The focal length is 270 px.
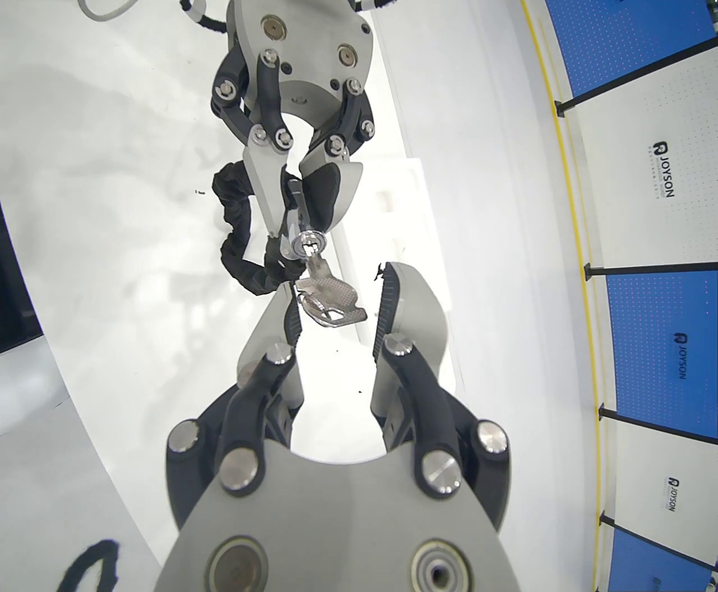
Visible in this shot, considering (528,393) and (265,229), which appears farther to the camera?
(528,393)

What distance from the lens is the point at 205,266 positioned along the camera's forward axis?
366 mm

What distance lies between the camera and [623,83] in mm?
1769

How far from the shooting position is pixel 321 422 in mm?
451

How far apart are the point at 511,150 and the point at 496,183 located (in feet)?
1.084

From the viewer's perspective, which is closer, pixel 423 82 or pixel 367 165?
pixel 367 165

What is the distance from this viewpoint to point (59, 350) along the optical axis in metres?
0.289

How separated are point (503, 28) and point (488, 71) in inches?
20.03

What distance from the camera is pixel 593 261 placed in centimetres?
230.1

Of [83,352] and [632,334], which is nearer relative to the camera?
[83,352]

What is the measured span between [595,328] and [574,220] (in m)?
1.111

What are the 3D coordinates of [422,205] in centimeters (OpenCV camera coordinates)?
(13.6, -15.4, 50.7)

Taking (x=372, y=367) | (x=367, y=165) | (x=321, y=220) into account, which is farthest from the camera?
(x=372, y=367)

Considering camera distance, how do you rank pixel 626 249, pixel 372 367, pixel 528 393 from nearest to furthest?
pixel 372 367 < pixel 528 393 < pixel 626 249

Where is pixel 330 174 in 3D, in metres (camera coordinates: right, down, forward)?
(-0.012, -0.061, 0.146)

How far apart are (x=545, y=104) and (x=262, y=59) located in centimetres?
289.7

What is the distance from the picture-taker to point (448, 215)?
147.2cm

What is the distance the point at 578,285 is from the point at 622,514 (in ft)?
9.063

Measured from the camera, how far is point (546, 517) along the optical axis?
2027 mm

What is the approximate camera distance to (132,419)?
0.324 metres

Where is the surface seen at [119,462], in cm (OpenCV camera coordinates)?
(-29.1, 22.2, 31.5)

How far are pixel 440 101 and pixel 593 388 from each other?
2973 millimetres

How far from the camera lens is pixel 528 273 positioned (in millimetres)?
1876
